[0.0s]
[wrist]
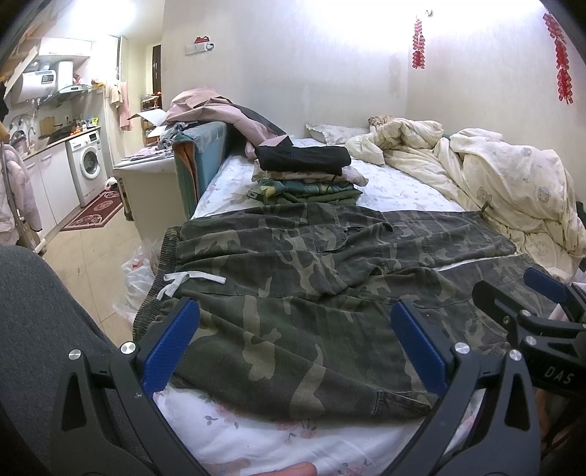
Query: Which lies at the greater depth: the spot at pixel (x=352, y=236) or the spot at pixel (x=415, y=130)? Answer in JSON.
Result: {"estimate": "spot at pixel (x=415, y=130)"}
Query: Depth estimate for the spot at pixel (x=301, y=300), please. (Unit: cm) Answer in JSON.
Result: {"estimate_cm": 31.9}
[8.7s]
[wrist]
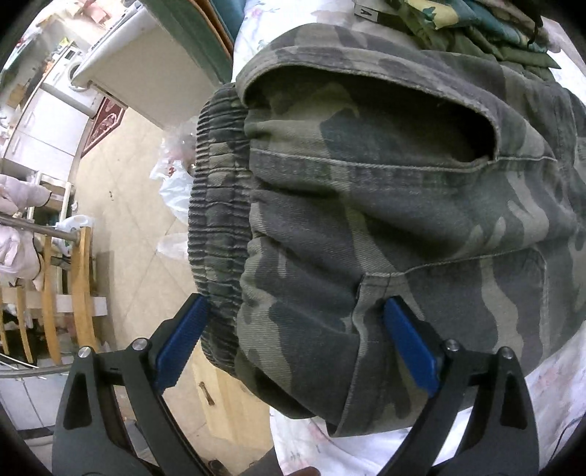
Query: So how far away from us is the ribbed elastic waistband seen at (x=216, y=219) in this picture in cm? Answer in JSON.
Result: {"estimate_cm": 11.7}
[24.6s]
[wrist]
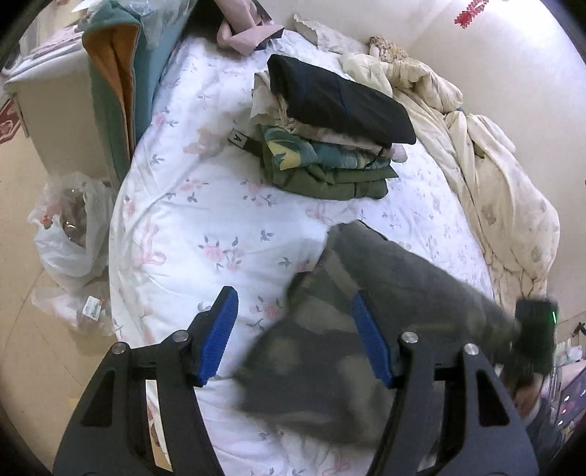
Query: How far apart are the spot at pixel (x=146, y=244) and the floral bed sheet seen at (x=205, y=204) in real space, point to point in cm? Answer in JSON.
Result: {"estimate_cm": 8.7}
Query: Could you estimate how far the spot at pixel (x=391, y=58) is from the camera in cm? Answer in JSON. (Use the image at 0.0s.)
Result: {"estimate_cm": 135.3}
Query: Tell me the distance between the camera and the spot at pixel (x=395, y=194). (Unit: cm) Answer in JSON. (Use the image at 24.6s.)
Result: {"estimate_cm": 46.8}
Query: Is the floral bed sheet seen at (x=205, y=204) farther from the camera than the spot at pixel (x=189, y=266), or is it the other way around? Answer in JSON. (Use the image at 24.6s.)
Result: {"estimate": "floral bed sheet seen at (x=205, y=204)"}
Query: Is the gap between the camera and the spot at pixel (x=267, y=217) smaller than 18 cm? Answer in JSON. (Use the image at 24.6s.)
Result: {"estimate": false}
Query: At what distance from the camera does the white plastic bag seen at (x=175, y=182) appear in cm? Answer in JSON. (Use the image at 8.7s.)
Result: {"estimate_cm": 54.2}
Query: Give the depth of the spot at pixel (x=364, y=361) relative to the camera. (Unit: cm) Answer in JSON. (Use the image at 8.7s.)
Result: {"estimate_cm": 9.1}
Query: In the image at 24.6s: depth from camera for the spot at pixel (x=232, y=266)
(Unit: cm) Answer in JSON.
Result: {"estimate_cm": 24.3}
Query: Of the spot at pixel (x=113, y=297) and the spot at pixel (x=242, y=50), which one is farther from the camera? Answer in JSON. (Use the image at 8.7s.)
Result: {"estimate": "spot at pixel (x=113, y=297)"}
